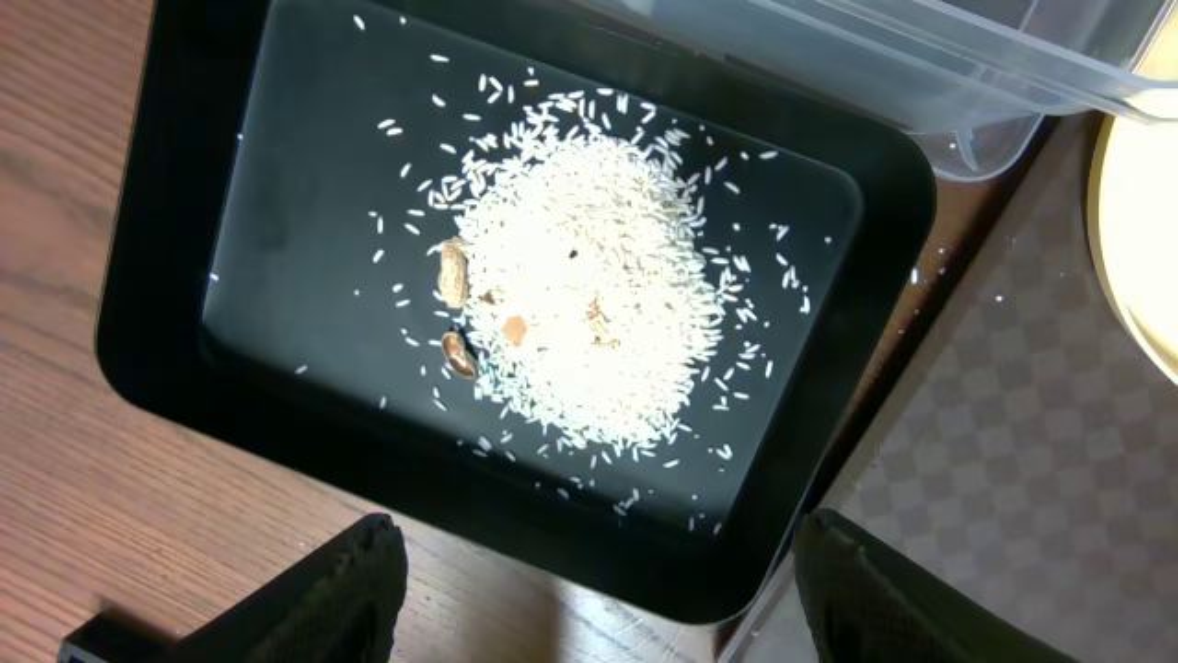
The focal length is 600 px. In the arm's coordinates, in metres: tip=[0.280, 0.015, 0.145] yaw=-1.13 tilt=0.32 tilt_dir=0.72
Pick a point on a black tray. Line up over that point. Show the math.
Black tray: pixel (207, 341)
Spot straight below the gripper: (624, 359)
Gap right in the image ≈ -0.189 m
Gap up in the image ≈ 0.002 m
Image right, in the arm's axes = (cos(yaw), sin(yaw)) = (cos(-1.13), sin(-1.13)) = (0.427, -0.904)
Image up, in the arm's axes = (-sin(yaw), cos(yaw)) = (0.904, 0.427)
Move = gap right × image right + gap up × image up = -0.189 × (0.427, -0.904) + 0.002 × (0.904, 0.427) = (-0.079, 0.172) m
Goal = tip + move = (0.280, 0.015) + (-0.079, 0.172) = (0.201, 0.187) m
Length of the move = √((-0.079)² + 0.172²) = 0.189 m
Lined up to begin with (within 0.02 m)? 0.189 ≥ 0.02, so no
